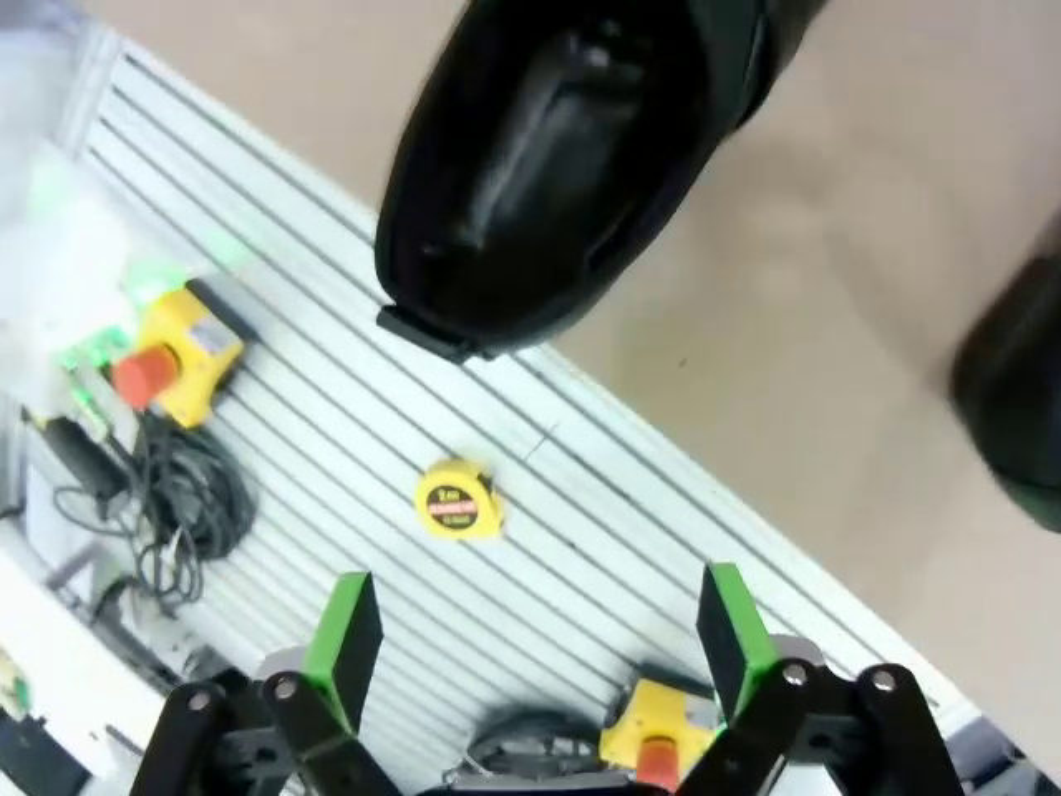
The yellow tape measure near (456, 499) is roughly 62 mm across.
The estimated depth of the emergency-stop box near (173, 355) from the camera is 383 mm.
